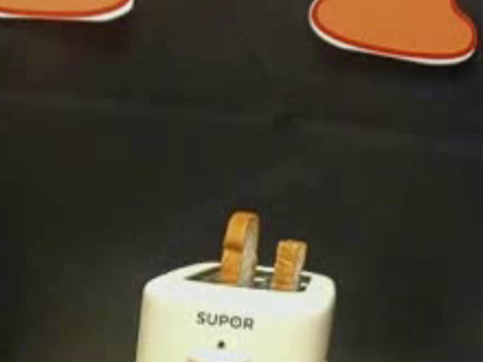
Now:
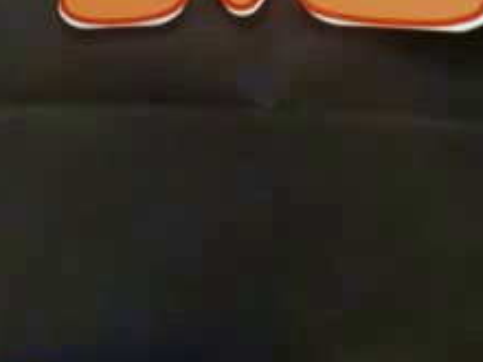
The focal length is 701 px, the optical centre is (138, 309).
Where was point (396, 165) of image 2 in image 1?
[40, 140]
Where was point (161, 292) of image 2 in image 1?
out of view
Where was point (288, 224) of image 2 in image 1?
out of view
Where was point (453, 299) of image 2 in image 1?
[93, 260]
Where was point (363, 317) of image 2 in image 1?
[13, 276]
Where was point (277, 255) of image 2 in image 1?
out of view
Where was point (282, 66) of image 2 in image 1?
out of view
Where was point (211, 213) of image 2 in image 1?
out of view
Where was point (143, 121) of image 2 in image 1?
out of view
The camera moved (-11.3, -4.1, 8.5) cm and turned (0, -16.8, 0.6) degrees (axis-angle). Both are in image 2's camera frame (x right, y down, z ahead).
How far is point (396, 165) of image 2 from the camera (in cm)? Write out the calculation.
In image 1: (40, 140)
Lens distortion: too large to triangulate
Estimated depth: about 51.4 cm
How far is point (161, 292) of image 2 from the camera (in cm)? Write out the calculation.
In image 1: out of view, so can't triangulate
Estimated depth: about 62.7 cm
